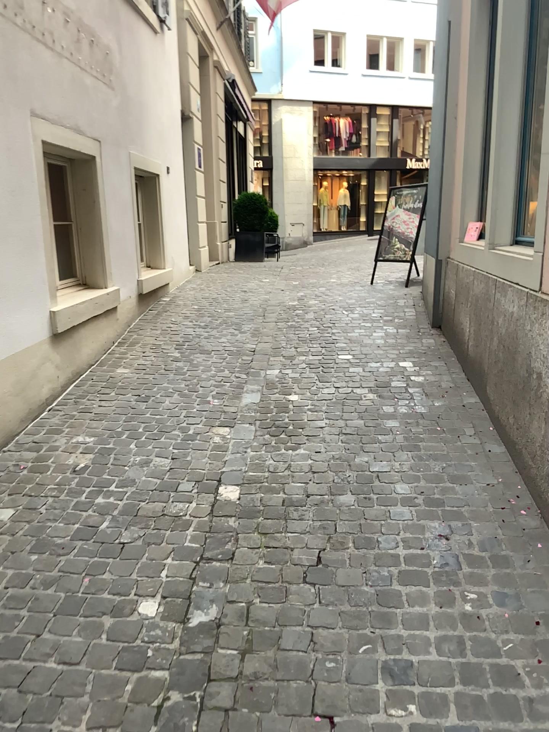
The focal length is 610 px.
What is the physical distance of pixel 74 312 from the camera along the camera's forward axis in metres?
4.25

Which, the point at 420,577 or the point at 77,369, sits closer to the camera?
the point at 420,577

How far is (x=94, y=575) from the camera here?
2.28 meters

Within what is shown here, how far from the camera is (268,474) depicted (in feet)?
9.78

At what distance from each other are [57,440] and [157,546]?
1.19 m

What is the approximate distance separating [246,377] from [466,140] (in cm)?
241

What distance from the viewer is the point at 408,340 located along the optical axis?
496 cm

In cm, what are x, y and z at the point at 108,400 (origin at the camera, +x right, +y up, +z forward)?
(-105, -27, 390)

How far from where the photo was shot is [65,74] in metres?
4.34

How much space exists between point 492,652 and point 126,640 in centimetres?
115

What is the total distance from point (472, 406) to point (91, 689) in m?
2.59

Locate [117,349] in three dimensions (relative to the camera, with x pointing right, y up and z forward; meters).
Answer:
(-1.26, 0.07, 4.93)

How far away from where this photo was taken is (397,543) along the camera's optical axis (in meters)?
2.40

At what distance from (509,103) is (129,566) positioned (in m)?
3.25

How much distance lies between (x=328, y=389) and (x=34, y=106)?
2.53 metres

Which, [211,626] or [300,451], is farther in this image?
[300,451]

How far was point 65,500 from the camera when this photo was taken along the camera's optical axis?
2.78 metres

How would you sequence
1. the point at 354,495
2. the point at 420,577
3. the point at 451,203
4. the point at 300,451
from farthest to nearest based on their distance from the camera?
the point at 451,203 > the point at 300,451 > the point at 354,495 > the point at 420,577

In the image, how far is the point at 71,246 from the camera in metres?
4.72

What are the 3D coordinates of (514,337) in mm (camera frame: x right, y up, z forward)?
(1154, 98, 2908)

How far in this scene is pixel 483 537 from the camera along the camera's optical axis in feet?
7.82

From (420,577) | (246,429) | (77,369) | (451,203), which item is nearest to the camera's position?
(420,577)

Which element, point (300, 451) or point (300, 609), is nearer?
point (300, 609)
